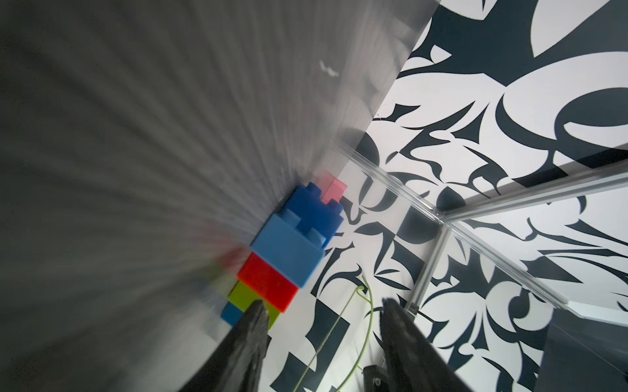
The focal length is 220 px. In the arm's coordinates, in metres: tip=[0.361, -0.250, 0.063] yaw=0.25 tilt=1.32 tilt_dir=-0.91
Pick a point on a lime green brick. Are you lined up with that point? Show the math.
Lime green brick: pixel (243, 296)
Where the gripper would land, going straight down: (288, 291)
Error right in the picture: about -0.030 m
Error up in the picture: about -0.032 m
Picture right, in the arm's axes = (cos(yaw), sin(yaw)) = (cos(0.25), sin(0.25)) = (0.969, 0.247)
Picture up, in the arm's axes = (-sin(yaw), cos(yaw)) = (-0.247, 0.969)
Move = error right * picture right + error up * picture up = -0.030 * (0.969, 0.247) + (-0.032) * (-0.247, 0.969) = (-0.021, -0.038) m
Target = tip + move = (0.361, -0.250) + (-0.021, -0.038) = (0.340, -0.288) m
Length of the move = sqrt((-0.021)^2 + (-0.038)^2) = 0.043 m
Lined up (within 0.02 m)? 0.043 >= 0.02, so no
